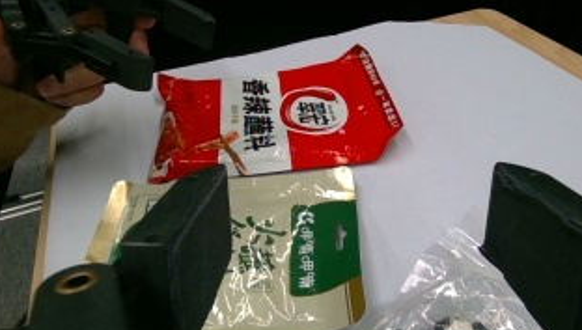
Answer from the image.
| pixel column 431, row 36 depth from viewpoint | 0.487 m |
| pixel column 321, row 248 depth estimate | 0.268 m |
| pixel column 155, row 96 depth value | 0.432 m |
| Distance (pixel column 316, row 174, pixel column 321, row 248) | 0.073 m |
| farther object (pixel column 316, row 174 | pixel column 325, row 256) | Pixel column 316, row 174 |
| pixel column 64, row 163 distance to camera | 0.366 m |
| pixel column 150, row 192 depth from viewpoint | 0.321 m |
